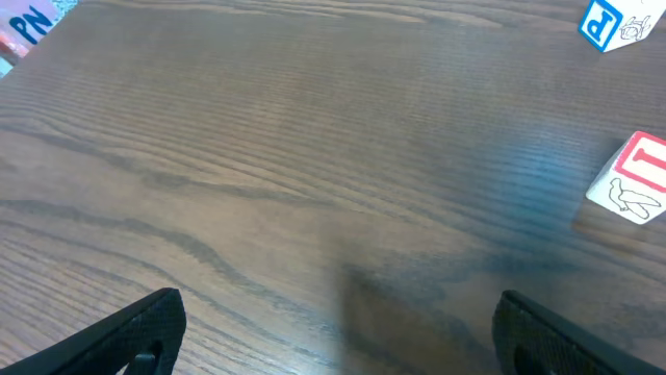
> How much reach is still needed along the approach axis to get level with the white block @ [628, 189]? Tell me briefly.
Estimated 0.079 meters.
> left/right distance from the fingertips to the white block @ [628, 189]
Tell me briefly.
Estimate: 0.146 meters right.
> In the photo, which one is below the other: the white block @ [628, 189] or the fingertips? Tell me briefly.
The fingertips appear below the white block @ [628, 189] in the photo.
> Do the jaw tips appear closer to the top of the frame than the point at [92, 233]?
No.
